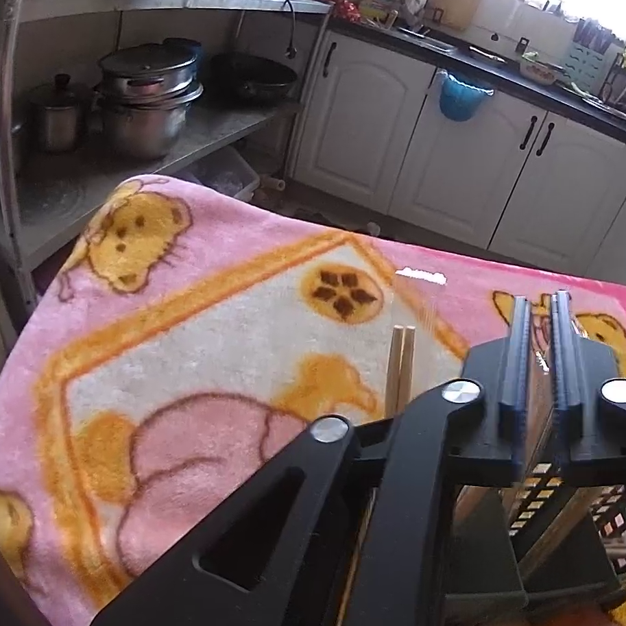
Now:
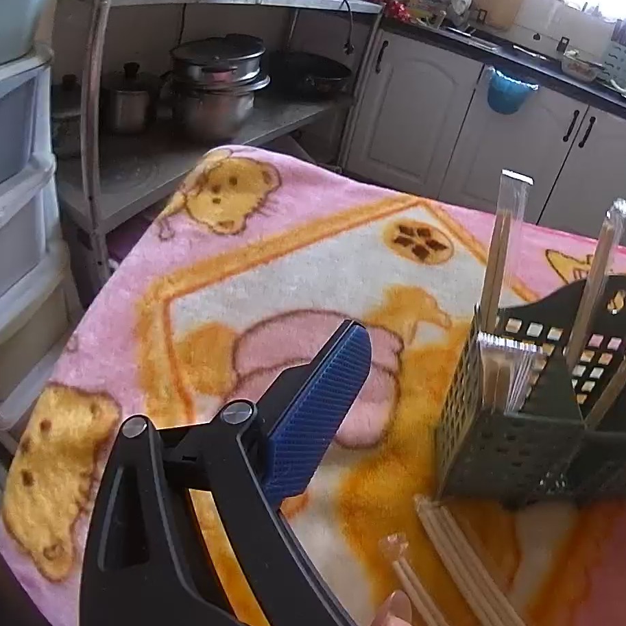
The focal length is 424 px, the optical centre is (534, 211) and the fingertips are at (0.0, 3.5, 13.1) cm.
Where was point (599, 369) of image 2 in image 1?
[540, 499]
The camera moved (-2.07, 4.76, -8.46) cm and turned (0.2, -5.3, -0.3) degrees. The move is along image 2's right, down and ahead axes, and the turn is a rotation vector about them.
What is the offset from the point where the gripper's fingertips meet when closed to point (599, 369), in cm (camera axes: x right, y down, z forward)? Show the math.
In image 1: (540, 499)
Lens distortion: too large to triangulate
Depth by eye: about 29.4 cm
Right of the camera: about 4.8 cm
Down from the camera: about 11.6 cm
From the fingertips = (right, down, depth) - fingertips = (4.8, 11.6, 29.4) - (0.0, 3.5, 13.1) = (4.8, 8.1, 16.3) cm
Would closing now pinch that exact spot? no
